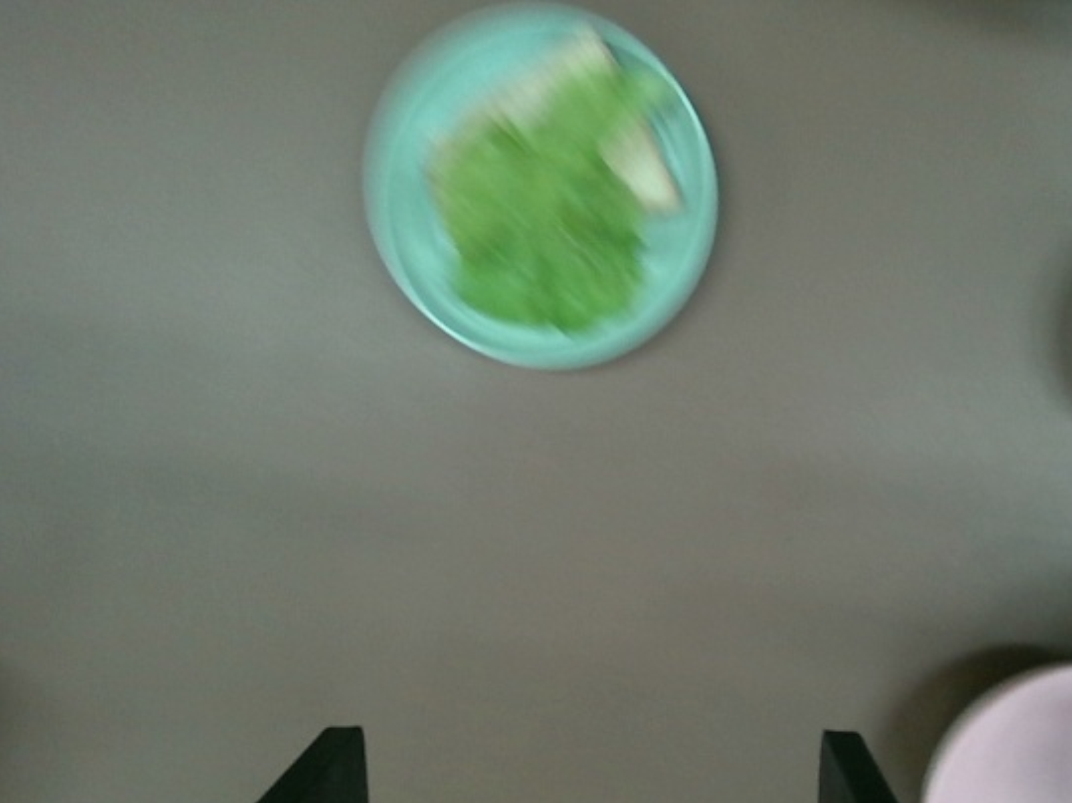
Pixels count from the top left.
the blue plate at pixel (496, 44) - width (millimeters) ... 215
the blue plate at pixel (496, 44) z-depth (millimeters) ... 435
